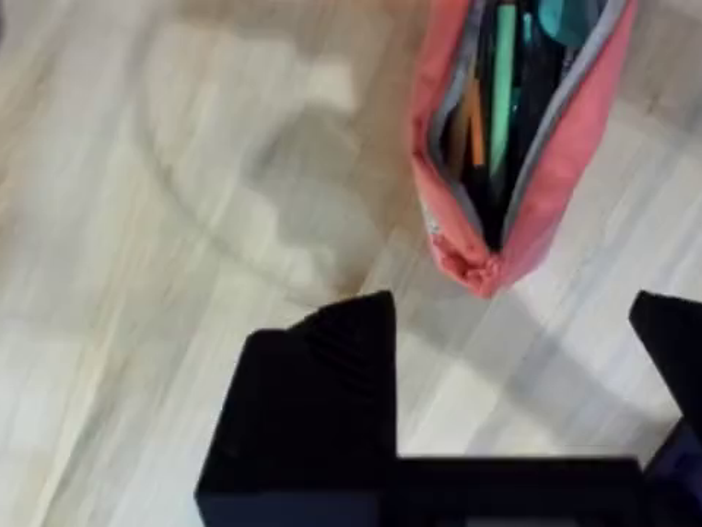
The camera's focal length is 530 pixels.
Q: What is the depth value of point x=171, y=259 (millimeters)? Leave out the unit.
A: 373
Q: Guess how far point x=442, y=158 is from the lens. In millimeters, please. Leave out the unit.
A: 280
Q: Of point x=155, y=476 and point x=252, y=152, which sits deeper in the scene?
A: point x=155, y=476
Q: Is the distance from the camera to point x=385, y=237 smaller than the distance from the camera to point x=443, y=95? Return a boolean.
A: False
